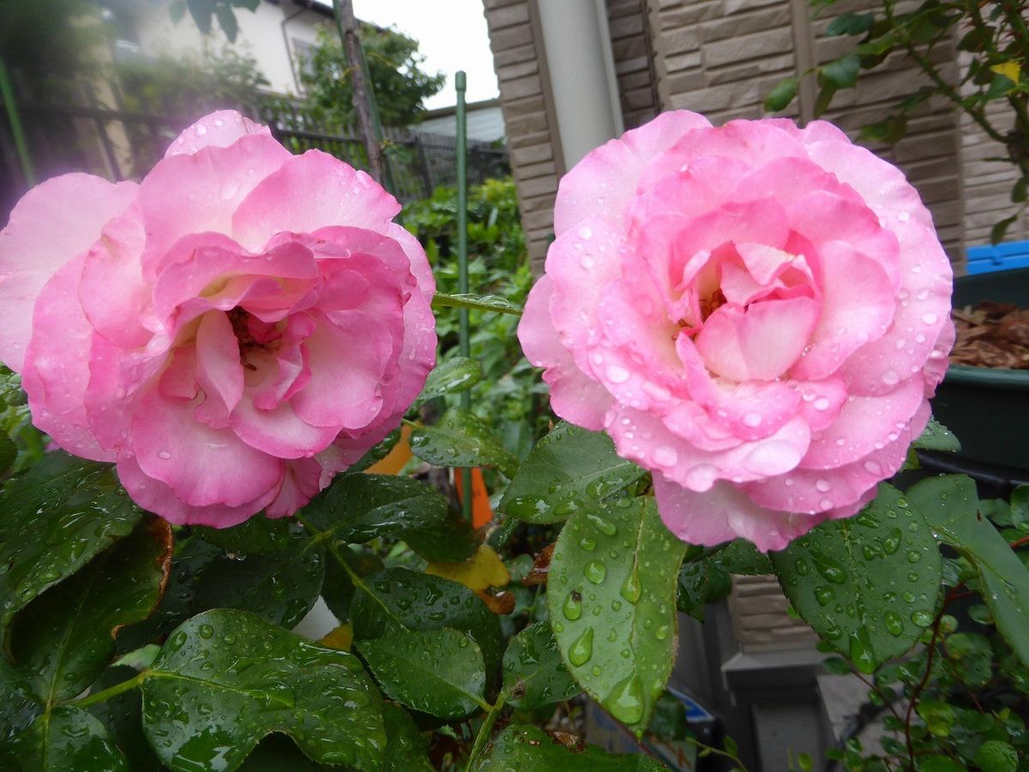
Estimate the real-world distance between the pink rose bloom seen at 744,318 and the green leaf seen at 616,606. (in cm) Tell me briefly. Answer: 8.3 centimeters
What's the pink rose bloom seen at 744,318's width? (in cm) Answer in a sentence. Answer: I'd put it at 10.6 centimeters.
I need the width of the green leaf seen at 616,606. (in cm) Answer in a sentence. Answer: I'd estimate 3.3 centimeters.
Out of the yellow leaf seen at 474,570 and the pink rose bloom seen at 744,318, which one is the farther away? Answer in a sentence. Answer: That would be the yellow leaf.
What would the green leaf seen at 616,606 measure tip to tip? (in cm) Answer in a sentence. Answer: I'd put the green leaf seen at 616,606 at 5.8 centimeters.
